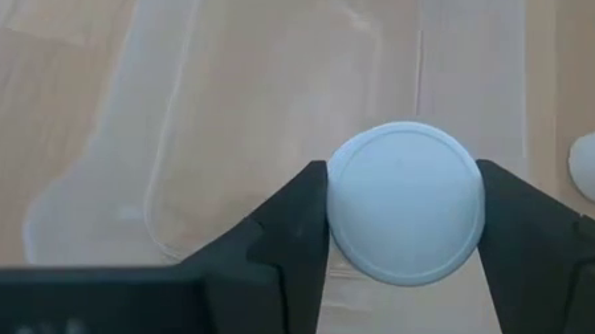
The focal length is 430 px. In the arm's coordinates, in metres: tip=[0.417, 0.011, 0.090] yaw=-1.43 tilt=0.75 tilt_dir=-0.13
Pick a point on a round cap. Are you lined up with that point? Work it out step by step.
Round cap: pixel (406, 186)
Going straight down, the gripper lands at: (391, 193)
Gap right in the picture ≈ -0.002 m
Gap up in the picture ≈ -0.001 m
Picture right, in the arm's axes = (cos(yaw), sin(yaw)) = (cos(-1.43), sin(-1.43)) = (0.140, -0.990)
Picture up, in the arm's axes = (-sin(yaw), cos(yaw)) = (0.990, 0.140)
Move = gap right * picture right + gap up * picture up = -0.002 * (0.140, -0.990) + (-0.001) * (0.990, 0.140) = (-0.001, 0.002) m
New position = tip + move = (0.417, 0.011) + (-0.001, 0.002) = (0.416, 0.013) m
Length of the move = sqrt((-0.001)^2 + 0.002^2) = 0.002 m
Lined up (within 0.02 m)? 0.002 < 0.02, so yes
